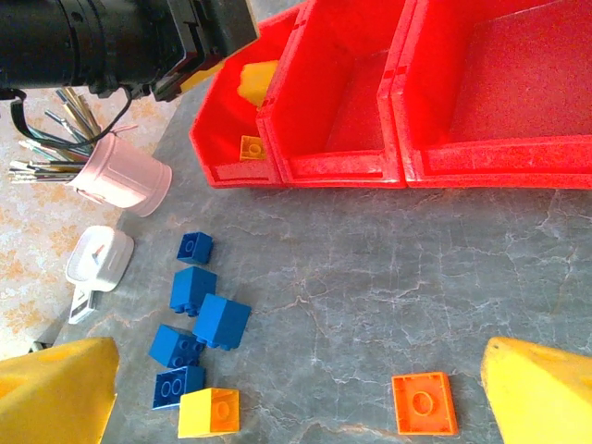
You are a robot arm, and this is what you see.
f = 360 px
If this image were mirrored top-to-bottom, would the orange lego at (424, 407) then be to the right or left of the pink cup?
right

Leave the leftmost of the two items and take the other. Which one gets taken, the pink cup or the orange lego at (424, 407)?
the orange lego

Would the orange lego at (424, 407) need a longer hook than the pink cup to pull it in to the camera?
no

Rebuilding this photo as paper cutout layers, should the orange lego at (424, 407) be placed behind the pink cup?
no

